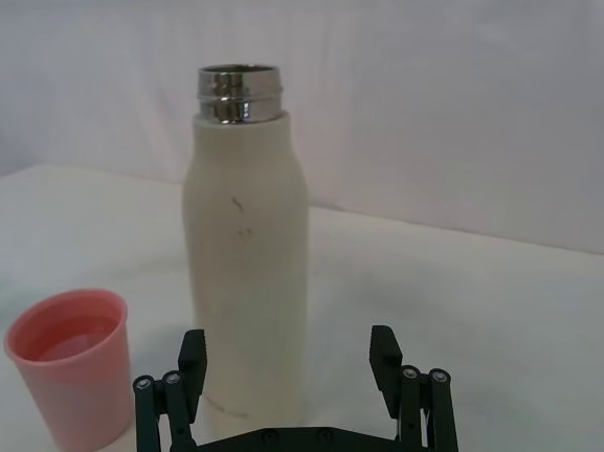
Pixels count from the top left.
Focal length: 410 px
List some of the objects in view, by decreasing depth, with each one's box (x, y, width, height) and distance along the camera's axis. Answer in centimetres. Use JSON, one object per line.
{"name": "pink cup", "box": [4, 289, 129, 163], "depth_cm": 28.0}
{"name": "white bottle", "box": [183, 65, 125, 372], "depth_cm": 18.8}

